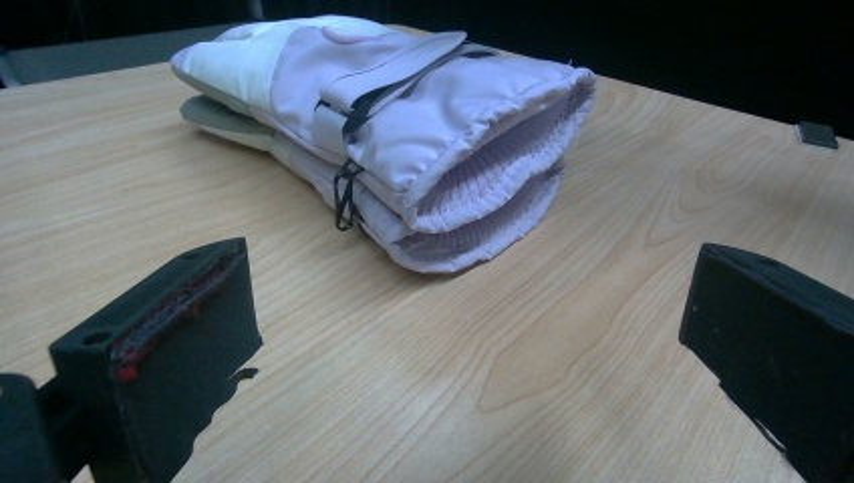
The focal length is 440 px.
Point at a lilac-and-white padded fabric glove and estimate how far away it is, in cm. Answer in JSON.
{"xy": [421, 125], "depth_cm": 16.0}
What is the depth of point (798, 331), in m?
0.066
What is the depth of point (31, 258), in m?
0.196
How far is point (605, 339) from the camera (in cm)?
16.8
